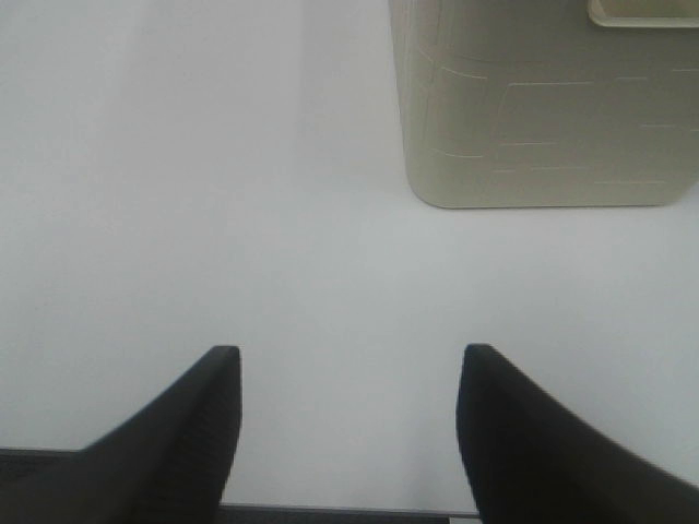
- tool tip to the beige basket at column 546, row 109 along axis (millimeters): 216
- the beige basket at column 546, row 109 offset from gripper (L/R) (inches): 5 right
